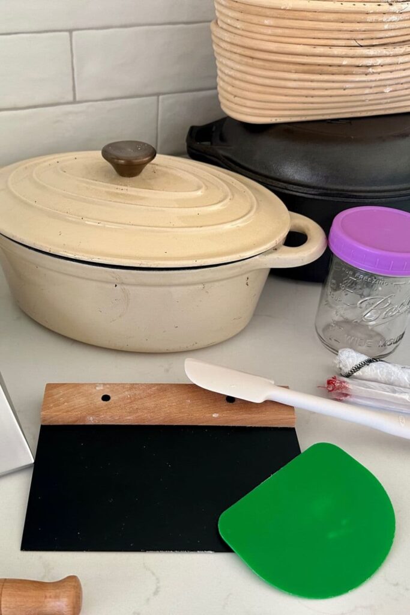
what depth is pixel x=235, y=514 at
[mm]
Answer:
675 millimeters.
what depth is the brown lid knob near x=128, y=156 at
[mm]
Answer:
785 millimeters.
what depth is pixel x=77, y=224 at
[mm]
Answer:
747 millimeters.
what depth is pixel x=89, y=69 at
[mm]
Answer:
933 millimeters.
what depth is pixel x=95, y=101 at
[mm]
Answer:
959 millimeters.
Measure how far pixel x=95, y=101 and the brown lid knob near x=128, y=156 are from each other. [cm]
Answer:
Estimated: 20.0 centimeters.
